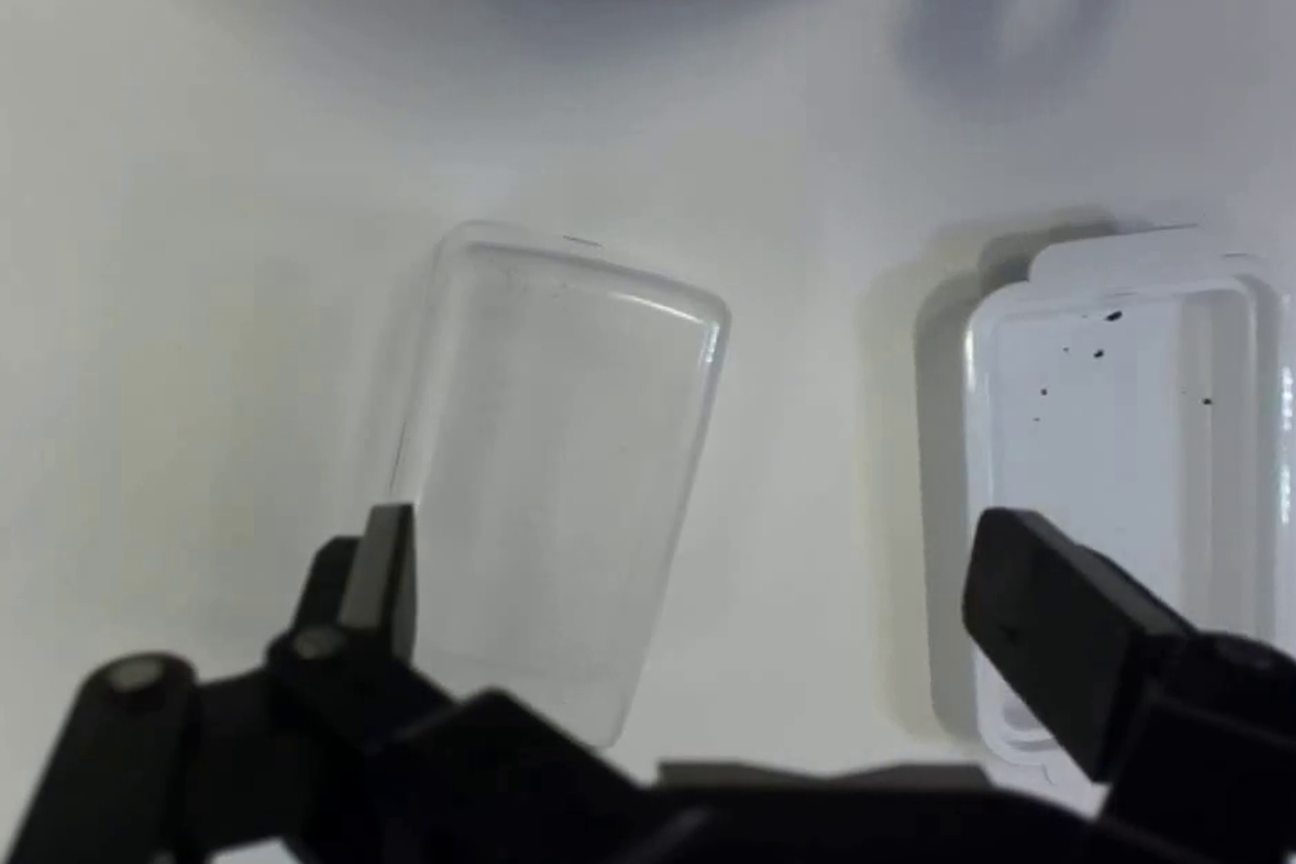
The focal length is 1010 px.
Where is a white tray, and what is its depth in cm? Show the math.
Position in the image: (1125, 370)
Edges: (967, 426), (1287, 434)
Apparent size = √((1287 − 967)² + (434 − 426)²) = 320 px
Physical size ≈ 10.9 cm
Depth = focal length × physical size ÷ apparent size = 1010 × 10.9 ÷ 320 = 34.4 cm
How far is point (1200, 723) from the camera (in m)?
0.096
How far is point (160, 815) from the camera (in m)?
0.089
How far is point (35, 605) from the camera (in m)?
0.349
